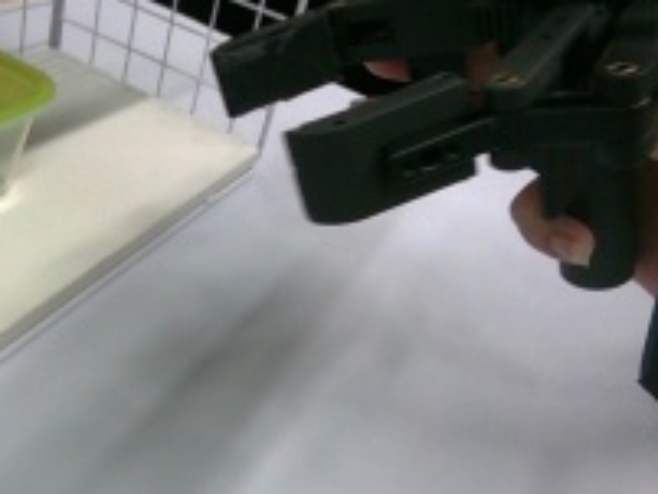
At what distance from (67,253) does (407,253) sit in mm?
187

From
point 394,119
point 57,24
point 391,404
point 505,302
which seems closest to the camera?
point 394,119

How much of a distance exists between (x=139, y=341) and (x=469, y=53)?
0.16 meters

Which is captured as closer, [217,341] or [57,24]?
[217,341]

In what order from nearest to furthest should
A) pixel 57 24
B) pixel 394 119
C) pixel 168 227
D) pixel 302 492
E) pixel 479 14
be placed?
pixel 394 119 → pixel 479 14 → pixel 302 492 → pixel 168 227 → pixel 57 24

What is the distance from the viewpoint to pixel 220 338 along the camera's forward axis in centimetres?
29.1

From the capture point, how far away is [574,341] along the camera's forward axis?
14.90 inches

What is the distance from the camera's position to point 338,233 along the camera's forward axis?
38.7cm

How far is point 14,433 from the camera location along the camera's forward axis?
0.730 ft

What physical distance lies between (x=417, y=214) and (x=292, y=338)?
0.15m

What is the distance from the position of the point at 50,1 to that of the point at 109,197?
0.27m

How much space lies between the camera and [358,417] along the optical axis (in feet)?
0.93

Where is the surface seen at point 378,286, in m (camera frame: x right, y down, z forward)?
(0.023, 0.019, 0.360)

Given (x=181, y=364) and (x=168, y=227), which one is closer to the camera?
(x=181, y=364)

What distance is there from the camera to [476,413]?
1.014 ft

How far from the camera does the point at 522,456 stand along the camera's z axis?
0.976ft

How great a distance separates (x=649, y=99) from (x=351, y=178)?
0.06m

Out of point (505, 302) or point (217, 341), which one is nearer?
point (217, 341)

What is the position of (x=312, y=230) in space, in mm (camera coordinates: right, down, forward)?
(-10, -9, 380)

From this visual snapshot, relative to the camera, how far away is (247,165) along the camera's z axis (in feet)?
1.28

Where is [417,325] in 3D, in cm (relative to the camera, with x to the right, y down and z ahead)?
(4.0, 3.7, 34.4)

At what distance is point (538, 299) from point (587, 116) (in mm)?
257

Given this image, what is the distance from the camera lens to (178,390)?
261 millimetres
